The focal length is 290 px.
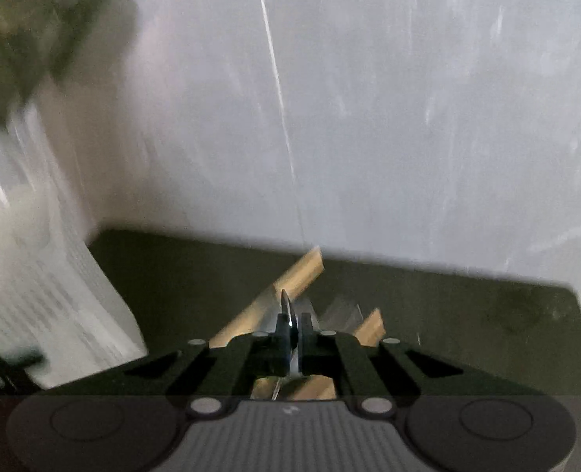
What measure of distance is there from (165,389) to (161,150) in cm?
28.8

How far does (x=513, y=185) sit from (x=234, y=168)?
0.248m

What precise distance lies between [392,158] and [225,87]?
0.146 metres

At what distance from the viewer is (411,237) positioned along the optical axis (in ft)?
0.831

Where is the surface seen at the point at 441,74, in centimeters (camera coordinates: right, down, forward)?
(9.9, -10.7, 15.3)

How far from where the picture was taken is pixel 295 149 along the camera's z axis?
0.237 meters

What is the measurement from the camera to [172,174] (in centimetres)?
31.0

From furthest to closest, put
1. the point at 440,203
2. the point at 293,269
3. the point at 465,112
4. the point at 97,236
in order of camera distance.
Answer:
the point at 97,236, the point at 293,269, the point at 440,203, the point at 465,112

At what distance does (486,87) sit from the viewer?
0.144 metres

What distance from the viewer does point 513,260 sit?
0.221 m

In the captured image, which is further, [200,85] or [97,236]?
[97,236]

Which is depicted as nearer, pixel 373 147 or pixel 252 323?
pixel 373 147

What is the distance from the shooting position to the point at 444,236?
23.7 centimetres

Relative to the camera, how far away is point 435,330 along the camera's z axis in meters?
0.218

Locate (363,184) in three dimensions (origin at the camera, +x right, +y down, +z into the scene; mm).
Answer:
(60, -43, 236)

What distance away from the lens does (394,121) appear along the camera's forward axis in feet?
0.624

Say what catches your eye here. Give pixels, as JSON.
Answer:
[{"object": "holder", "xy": [52, 292]}]

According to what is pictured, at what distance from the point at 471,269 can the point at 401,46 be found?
21.2cm
